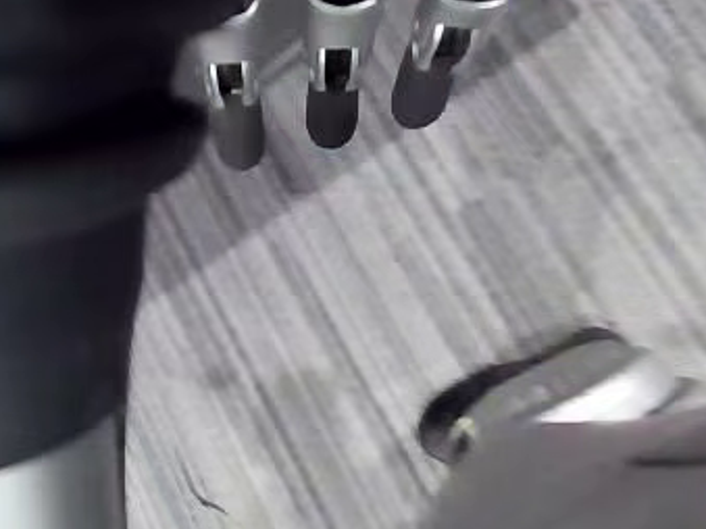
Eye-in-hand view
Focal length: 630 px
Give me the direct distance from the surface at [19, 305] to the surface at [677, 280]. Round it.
0.64 m
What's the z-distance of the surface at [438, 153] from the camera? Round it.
0.66 m
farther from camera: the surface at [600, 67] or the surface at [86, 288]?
the surface at [600, 67]
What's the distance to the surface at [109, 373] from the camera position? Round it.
0.07 m
